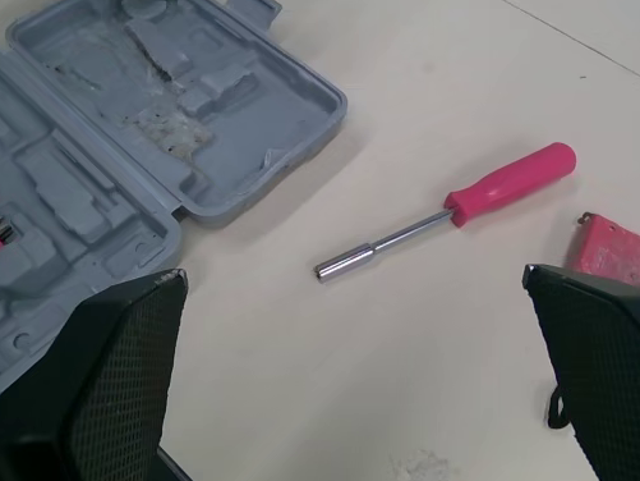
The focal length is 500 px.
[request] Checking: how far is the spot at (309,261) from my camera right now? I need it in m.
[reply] 0.289
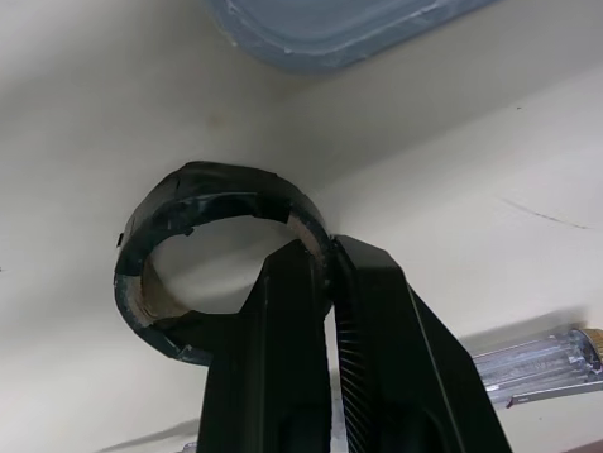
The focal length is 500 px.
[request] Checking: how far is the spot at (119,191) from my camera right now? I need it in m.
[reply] 0.097
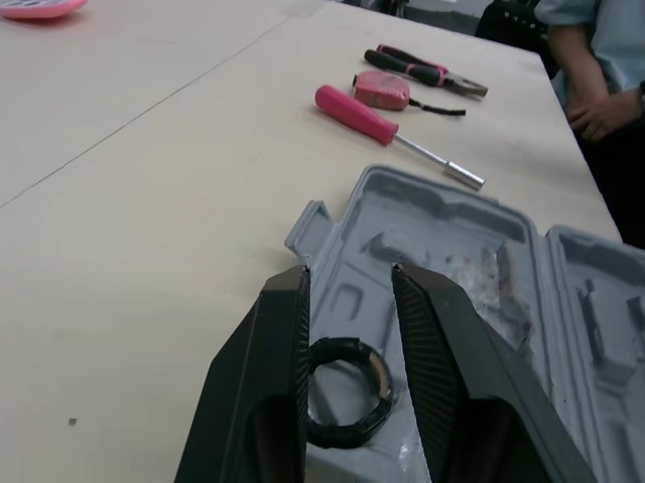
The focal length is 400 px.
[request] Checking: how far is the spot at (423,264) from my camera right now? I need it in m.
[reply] 0.248
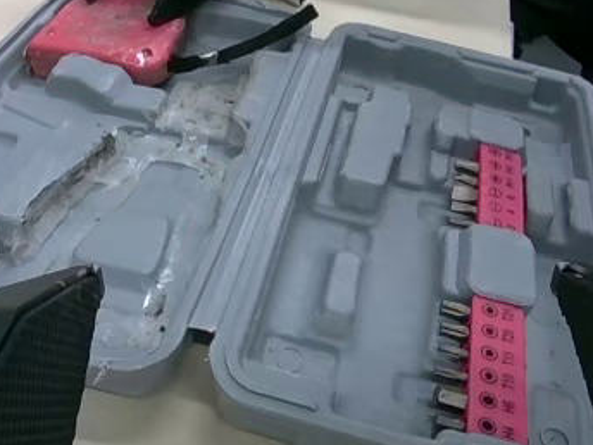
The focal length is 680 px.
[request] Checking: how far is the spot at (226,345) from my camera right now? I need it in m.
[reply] 0.184
